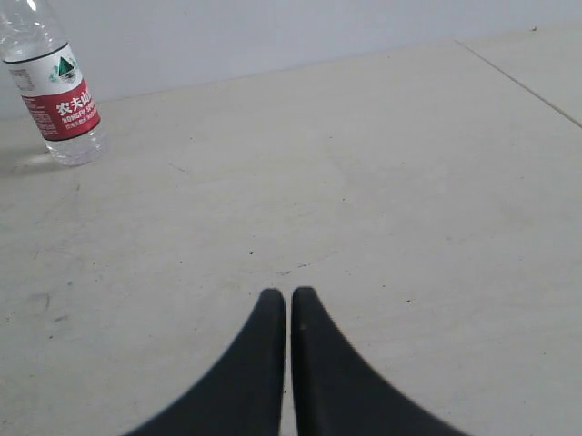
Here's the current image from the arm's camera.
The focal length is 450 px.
Q: how far away is the point at <151, 54> from the camera in this shot
(in cm) Return JSON.
A: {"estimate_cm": 62.5}
Q: does the camera sit more than 60 centimeters from the point at <91, 356>
Return JSON.
A: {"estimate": false}
Q: Not the pixel distance, the real one: how far is the point at <91, 356> from the point at <432, 340> in cm? Return JSON.
A: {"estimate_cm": 22.6}
Q: Which object, the point at <103, 254> or the point at <35, 72>, has more distance to the camera? Return JSON.
A: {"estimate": "point at <35, 72>"}
Q: What distance separates the point at <409, 241> from the camera in cm? Return JSON.
A: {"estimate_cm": 35.7}
